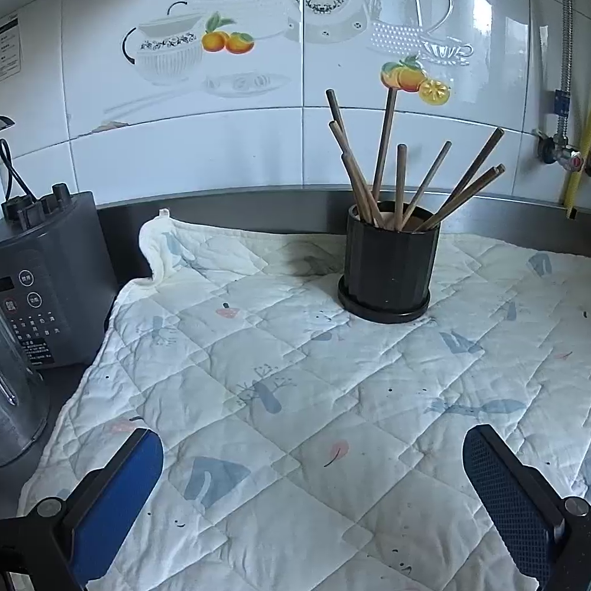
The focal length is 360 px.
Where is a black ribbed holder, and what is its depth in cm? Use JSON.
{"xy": [387, 265], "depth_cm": 37.5}
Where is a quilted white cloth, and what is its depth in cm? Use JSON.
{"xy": [312, 532], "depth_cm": 21.5}
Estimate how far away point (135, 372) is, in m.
0.333
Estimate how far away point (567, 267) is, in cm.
49.3
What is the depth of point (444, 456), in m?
0.263
